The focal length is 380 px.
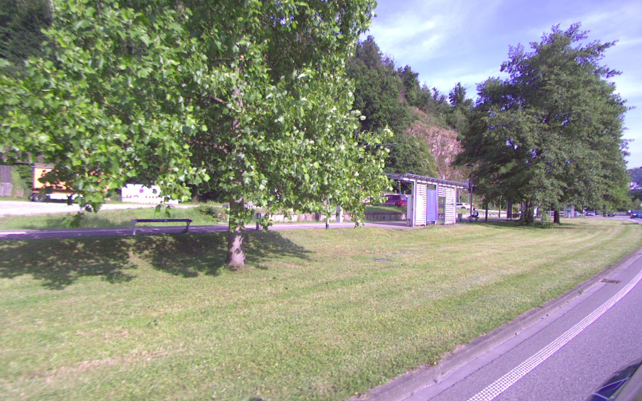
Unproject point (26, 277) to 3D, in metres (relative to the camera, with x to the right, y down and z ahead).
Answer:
(-5.69, 1.44, 7.01)

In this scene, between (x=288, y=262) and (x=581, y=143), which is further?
(x=581, y=143)

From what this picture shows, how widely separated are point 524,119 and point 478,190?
7.21 metres

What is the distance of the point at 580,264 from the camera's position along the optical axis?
9.55 meters

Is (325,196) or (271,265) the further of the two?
(271,265)

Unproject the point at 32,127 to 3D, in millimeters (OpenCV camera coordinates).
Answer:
(-3709, -909, 4681)

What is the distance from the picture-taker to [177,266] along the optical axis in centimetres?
918

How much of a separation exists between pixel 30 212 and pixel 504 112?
3275 centimetres

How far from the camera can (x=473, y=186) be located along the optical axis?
103ft

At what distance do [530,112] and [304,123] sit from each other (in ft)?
75.7

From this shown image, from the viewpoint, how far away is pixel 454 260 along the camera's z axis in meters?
10.8

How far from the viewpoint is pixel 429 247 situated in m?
13.9

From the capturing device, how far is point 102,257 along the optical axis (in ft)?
29.2

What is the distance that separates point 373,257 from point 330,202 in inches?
188

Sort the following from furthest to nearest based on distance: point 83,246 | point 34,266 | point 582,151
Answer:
point 582,151 → point 83,246 → point 34,266

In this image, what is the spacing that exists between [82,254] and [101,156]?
514 centimetres

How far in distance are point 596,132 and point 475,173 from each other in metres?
8.96

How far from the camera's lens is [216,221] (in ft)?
80.7

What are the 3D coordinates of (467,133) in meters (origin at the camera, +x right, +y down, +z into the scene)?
(12.48, -5.48, 33.29)

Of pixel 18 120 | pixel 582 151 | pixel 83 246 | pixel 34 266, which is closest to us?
pixel 18 120

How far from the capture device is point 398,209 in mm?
45644

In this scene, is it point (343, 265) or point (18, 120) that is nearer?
point (18, 120)

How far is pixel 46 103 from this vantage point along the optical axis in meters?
4.66
